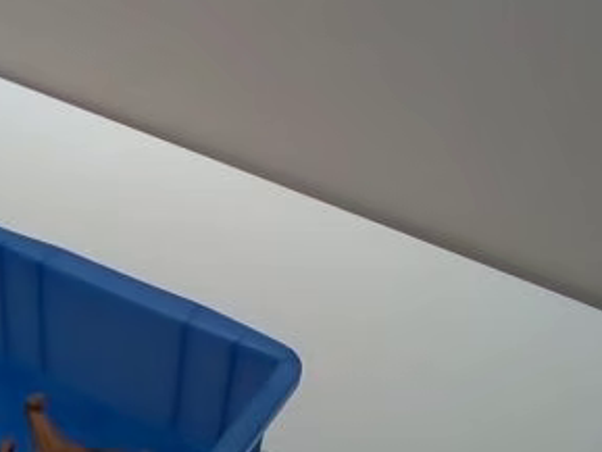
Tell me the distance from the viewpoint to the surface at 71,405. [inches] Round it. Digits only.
15
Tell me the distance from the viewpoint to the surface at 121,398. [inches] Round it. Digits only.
15
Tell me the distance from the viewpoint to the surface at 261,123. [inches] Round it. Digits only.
23
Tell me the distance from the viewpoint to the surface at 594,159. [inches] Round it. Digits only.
20
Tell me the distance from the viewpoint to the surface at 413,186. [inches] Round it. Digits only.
22
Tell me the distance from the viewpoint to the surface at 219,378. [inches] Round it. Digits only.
13
